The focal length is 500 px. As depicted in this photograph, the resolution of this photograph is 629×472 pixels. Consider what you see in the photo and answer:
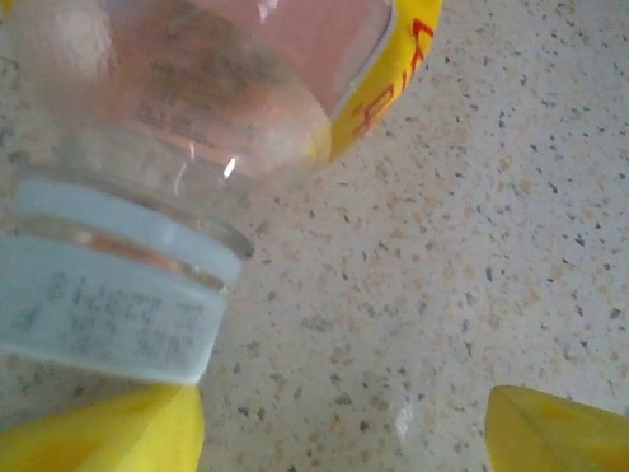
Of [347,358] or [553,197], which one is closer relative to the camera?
[347,358]

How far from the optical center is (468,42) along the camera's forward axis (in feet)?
0.466

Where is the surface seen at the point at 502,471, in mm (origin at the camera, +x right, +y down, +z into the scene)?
(33, 41, 85)

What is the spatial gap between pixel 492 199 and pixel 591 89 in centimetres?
6.0

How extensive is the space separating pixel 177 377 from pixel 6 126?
0.062 m

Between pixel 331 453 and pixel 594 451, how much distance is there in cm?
5.4

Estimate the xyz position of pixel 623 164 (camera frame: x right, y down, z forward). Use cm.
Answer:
(9.8, -2.3, 15.2)

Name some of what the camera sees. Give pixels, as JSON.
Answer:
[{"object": "white cap", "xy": [88, 313]}]

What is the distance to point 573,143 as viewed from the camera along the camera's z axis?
0.147 m

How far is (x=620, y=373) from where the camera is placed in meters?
0.133

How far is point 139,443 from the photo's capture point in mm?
70

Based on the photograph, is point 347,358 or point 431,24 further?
point 347,358

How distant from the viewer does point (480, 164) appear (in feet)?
0.439

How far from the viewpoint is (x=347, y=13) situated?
6.8 cm

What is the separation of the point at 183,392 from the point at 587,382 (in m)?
0.105

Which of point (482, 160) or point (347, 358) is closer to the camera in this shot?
point (347, 358)

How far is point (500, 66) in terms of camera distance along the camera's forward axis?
144mm

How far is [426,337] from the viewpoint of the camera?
4.60 inches
